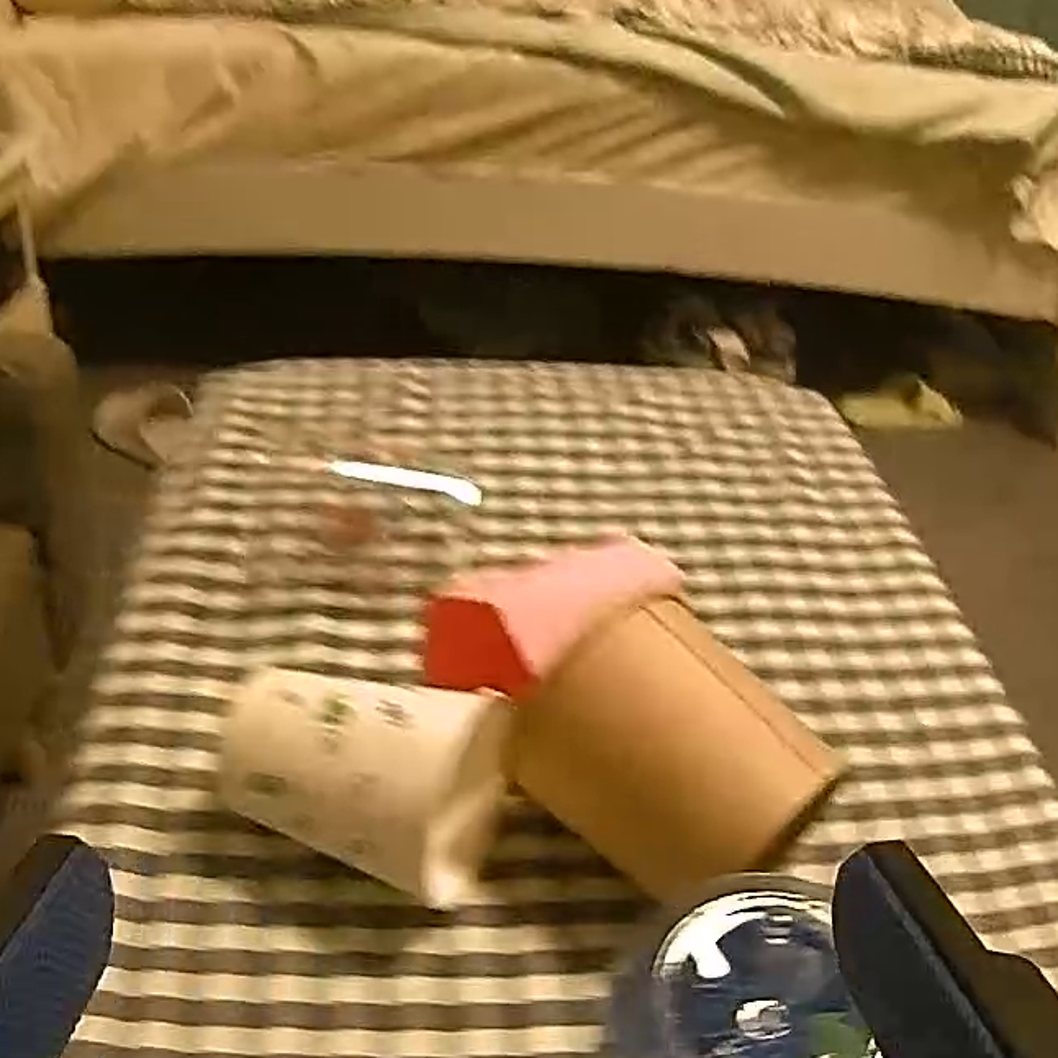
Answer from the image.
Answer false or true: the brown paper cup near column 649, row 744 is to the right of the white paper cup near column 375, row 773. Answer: True
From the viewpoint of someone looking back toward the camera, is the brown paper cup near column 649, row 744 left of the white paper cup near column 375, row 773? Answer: Yes
